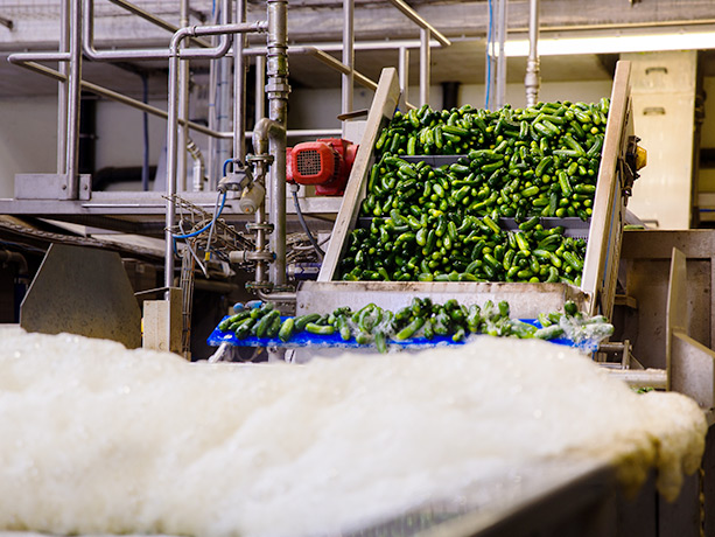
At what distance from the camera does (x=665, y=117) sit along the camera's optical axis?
881 centimetres

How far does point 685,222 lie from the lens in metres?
8.50

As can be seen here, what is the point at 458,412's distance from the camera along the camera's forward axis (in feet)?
4.07

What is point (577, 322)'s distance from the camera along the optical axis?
10.1ft

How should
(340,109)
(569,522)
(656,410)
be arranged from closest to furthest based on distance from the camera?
(569,522), (656,410), (340,109)

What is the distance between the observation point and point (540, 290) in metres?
3.31

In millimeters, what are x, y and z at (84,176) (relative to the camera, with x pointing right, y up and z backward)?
(-1578, 529, -5279)

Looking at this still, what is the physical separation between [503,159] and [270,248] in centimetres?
116

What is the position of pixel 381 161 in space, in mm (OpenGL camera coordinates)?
(117, 511, -4379)

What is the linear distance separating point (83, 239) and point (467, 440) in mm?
5143

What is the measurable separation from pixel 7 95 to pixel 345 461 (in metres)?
12.1

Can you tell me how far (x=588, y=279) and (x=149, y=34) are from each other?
6.83 metres

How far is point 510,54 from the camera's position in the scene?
8013 mm

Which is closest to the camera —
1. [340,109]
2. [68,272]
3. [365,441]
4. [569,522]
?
[569,522]

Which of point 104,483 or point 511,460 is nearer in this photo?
point 511,460

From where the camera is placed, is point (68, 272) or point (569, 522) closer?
point (569, 522)

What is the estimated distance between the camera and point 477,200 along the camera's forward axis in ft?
13.7

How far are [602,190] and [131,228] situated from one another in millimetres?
3573

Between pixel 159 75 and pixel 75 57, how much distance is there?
6639 millimetres

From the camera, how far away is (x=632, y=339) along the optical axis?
14.3ft

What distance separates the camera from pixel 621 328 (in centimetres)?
439

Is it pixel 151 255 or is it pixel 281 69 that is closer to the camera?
pixel 281 69

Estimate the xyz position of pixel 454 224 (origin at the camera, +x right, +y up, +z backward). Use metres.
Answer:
(0.43, 0.20, -4.08)
